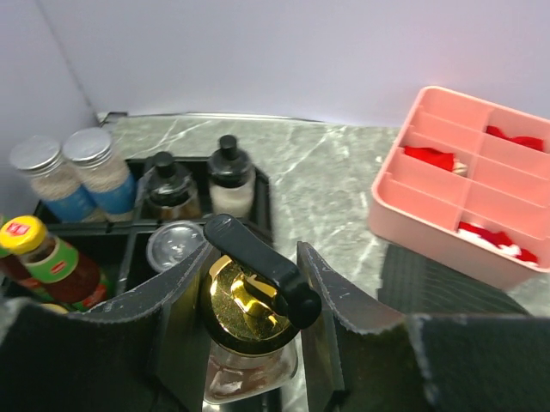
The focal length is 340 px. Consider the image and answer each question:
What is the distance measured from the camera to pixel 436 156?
531 millimetres

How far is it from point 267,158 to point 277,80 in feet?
0.48

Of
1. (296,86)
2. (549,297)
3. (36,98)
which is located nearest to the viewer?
(549,297)

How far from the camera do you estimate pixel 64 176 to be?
41.4cm

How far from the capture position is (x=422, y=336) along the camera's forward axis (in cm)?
3.3

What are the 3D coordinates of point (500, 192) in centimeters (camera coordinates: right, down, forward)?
(32.6, -2.2, 47.8)

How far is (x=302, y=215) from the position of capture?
53.0cm

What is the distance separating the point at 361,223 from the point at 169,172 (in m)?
0.29

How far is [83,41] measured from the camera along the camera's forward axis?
565 millimetres

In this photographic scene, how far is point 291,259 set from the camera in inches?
19.05

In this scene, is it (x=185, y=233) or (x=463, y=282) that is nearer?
(x=185, y=233)

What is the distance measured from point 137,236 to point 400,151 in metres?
0.39

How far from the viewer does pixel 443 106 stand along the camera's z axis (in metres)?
0.60

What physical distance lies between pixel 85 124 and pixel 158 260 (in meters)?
0.46

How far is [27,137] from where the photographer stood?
1.630 ft

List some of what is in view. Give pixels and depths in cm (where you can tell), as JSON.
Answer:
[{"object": "yellow-capped red bottle", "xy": [39, 249], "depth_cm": 29.3}, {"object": "clear bottle", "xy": [249, 360]}]

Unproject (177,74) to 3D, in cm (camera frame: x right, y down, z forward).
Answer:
(-17.6, -24.6, 61.3)

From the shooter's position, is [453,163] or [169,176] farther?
[453,163]
